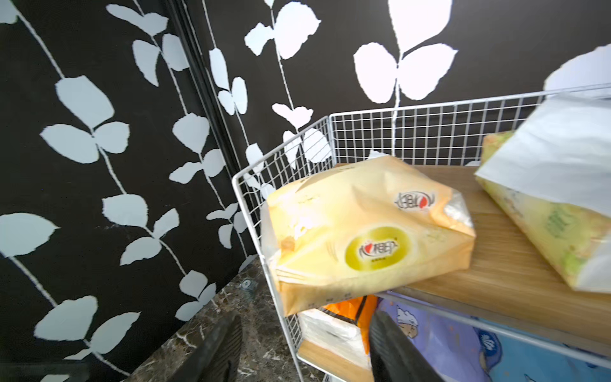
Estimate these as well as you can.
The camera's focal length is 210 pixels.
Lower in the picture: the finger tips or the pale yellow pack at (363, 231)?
the finger tips

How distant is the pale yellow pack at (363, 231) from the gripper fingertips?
~0.052 metres

